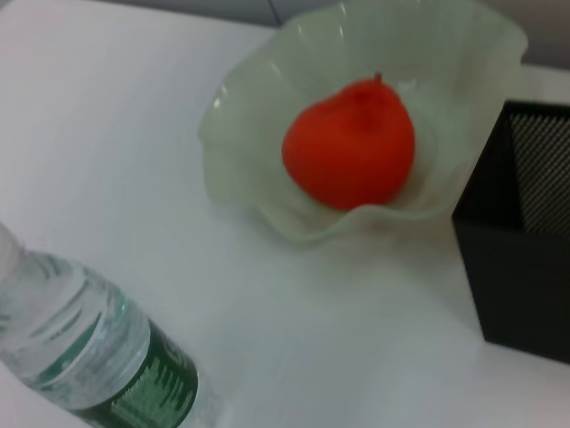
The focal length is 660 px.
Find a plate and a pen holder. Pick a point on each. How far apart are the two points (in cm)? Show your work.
Plate: pixel (247, 120), depth ≈ 46.7 cm
Pen holder: pixel (562, 241), depth ≈ 24.9 cm
Gap across the image ≈ 16.4 cm
Depth gap = 46.7 - 24.9 = 21.8 cm
Total distance = sqrt(gap across the image^2 + depth gap^2) = sqrt(16.4^2 + 21.8^2) = 27.3 cm
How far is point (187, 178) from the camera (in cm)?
50.4
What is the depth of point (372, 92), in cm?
41.3
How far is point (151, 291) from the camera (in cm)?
44.8
